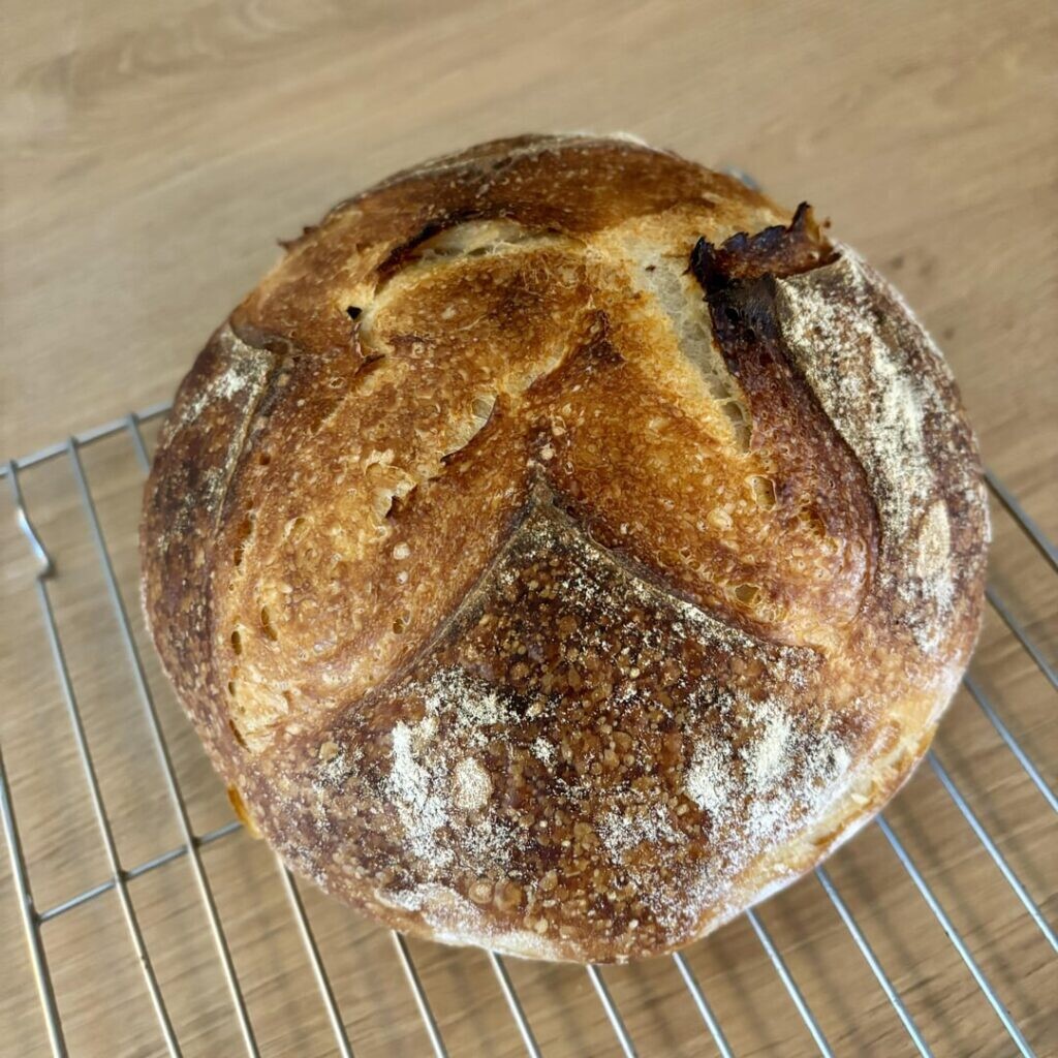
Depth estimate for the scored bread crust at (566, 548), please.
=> 15.0 inches
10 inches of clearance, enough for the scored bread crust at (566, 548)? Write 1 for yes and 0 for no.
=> 1
